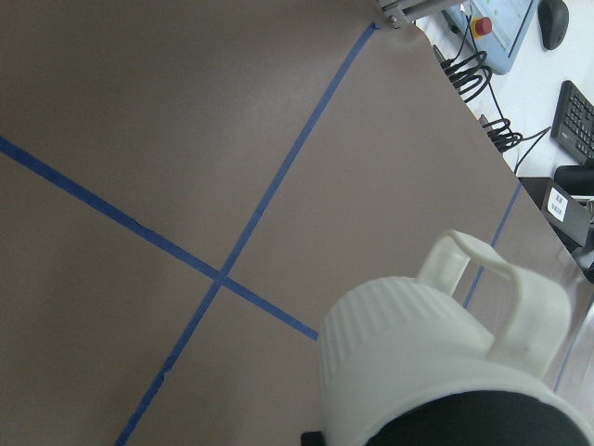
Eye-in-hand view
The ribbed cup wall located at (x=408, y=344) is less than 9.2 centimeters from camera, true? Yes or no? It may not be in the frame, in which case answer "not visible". No.
